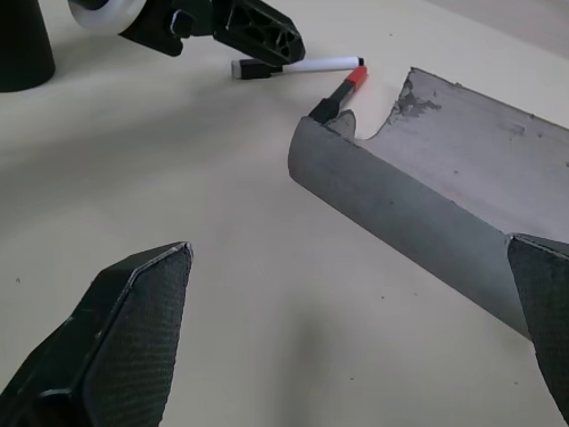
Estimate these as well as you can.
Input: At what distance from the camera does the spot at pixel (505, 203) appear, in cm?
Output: 24.8
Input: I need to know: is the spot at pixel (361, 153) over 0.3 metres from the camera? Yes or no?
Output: no
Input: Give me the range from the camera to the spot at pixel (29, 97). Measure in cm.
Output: 32.5
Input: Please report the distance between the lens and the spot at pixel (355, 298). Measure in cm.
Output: 19.5
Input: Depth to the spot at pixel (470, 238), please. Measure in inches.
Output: 7.5
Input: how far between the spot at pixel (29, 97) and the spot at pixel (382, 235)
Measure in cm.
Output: 27.1
